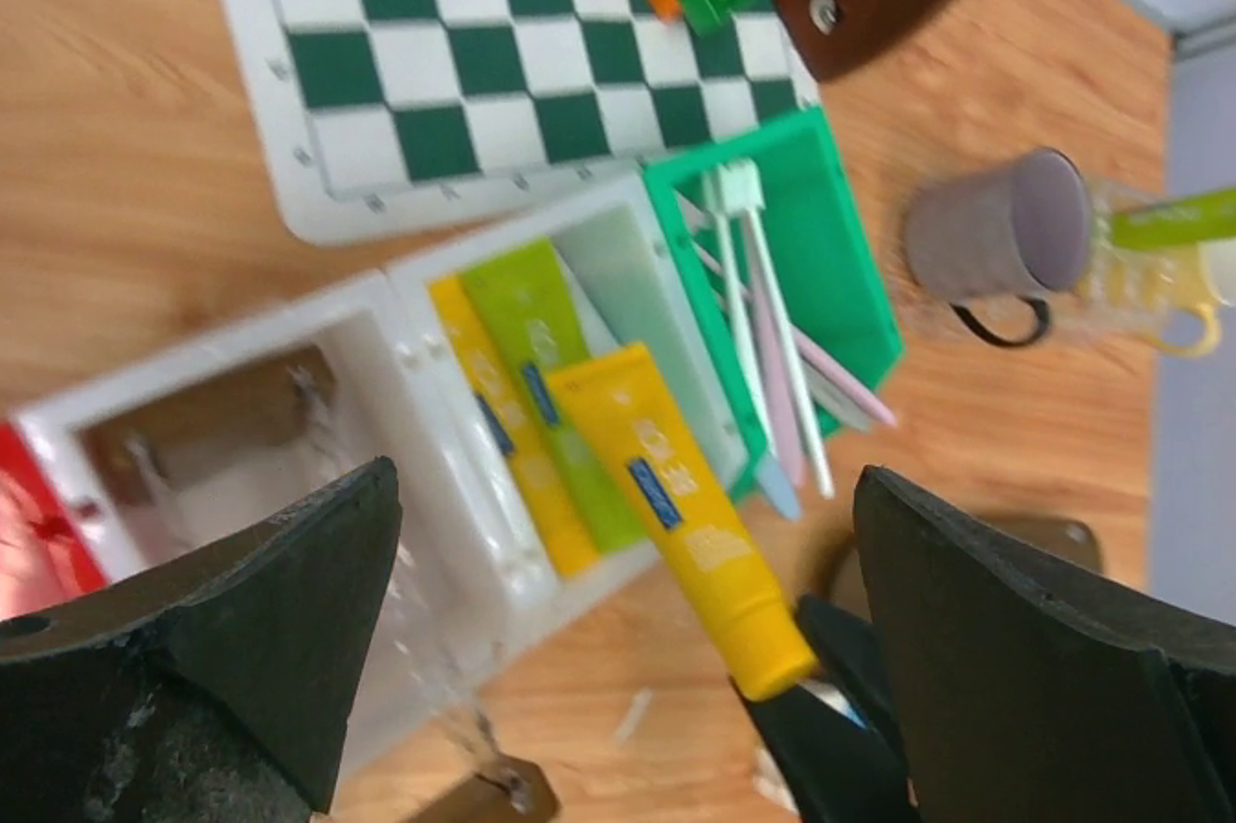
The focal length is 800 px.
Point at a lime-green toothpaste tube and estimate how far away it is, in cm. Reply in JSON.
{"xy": [513, 285], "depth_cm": 37.4}
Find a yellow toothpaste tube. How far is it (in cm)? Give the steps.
Location: (610, 392)
Endpoints: (594, 361), (779, 691)
Size in the image = √((779 − 594)² + (691 − 361)²) = 378 px
True size ≈ 14.2 cm
Depth = focal length × true size / size in the image = 800 × 14.2 / 378 = 30.1 cm
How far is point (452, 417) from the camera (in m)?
0.300
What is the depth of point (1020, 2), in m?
0.631
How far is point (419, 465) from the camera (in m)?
0.324
